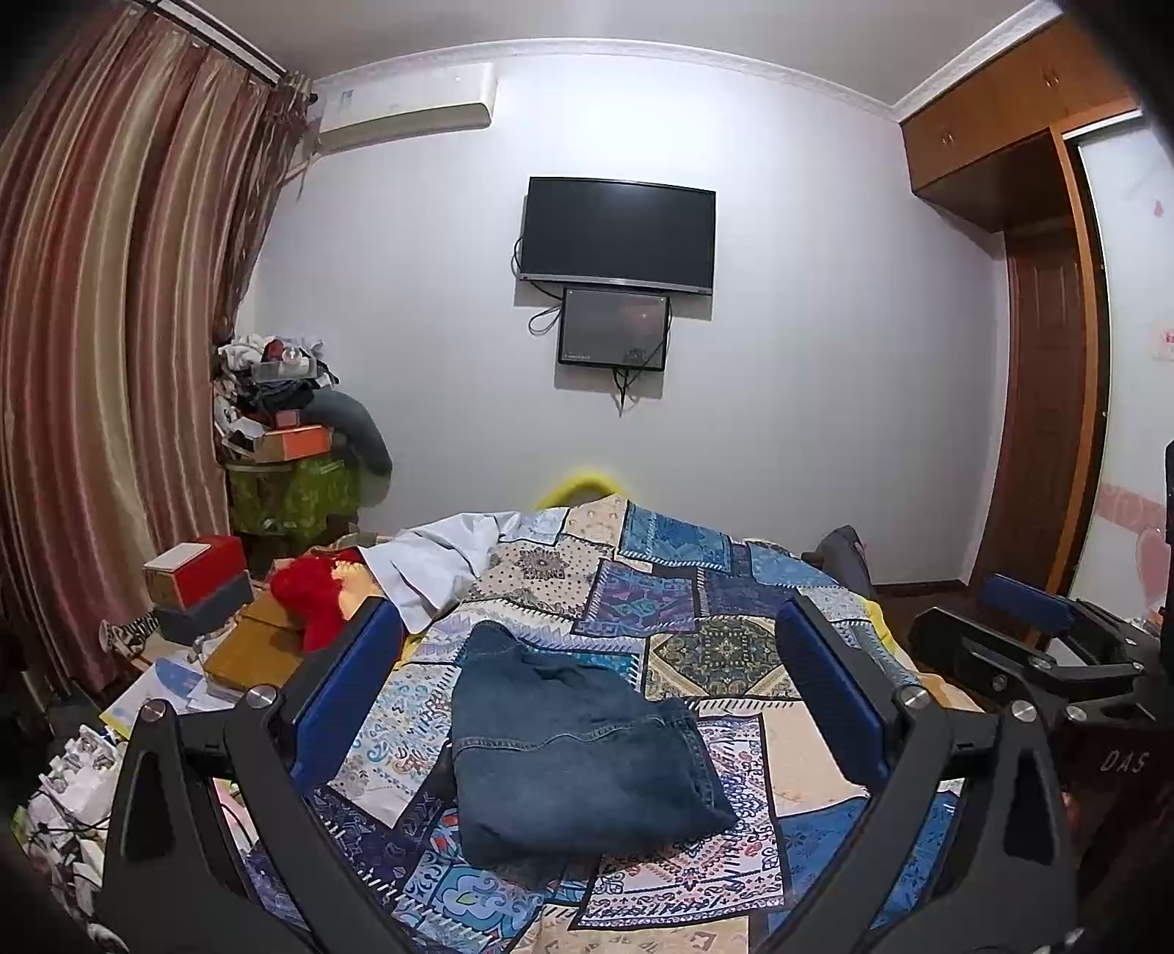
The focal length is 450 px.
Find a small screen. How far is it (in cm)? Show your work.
Location: (613, 329)
Endpoints: (558, 328), (668, 337)
Span in the image = sqrt((668 - 558)^2 + (337 - 328)^2) = 110 px
Physical span: about 41.4 cm
Depth = focal length * physical span / span in the image = 450 * 41.4 / 110 = 169.4 cm
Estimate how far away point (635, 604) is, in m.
0.838
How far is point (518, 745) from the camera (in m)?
0.387
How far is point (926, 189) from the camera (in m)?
1.421
